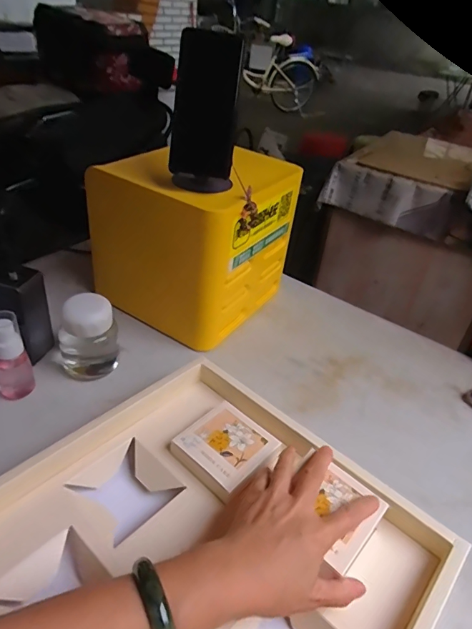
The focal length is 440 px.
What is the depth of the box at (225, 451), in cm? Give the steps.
Edges: (198, 419), (252, 473)
Real size across the line of sight ~ 8.3 cm
Size in pixels = sqrt((252 - 198)**2 + (473 - 419)**2) = 76 px
Distance = focal length * real size / size in pixels = 440 * 8.3 / 76 = 48.1 cm
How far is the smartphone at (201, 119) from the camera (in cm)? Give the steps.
Edges: (212, 30), (198, 193)
Real size across the line of sight ~ 19.2 cm
Size in pixels = sqrt((212 - 198)**2 + (193 - 30)**2) = 164 px
Distance = focal length * real size / size in pixels = 440 * 19.2 / 164 = 51.5 cm
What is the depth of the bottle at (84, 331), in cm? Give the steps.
Edges: (88, 292), (88, 380)
Real size across the line of sight ~ 11.7 cm
Size in pixels = 380 - 292 = 88 px
Distance = focal length * real size / size in pixels = 440 * 11.7 / 88 = 58.5 cm
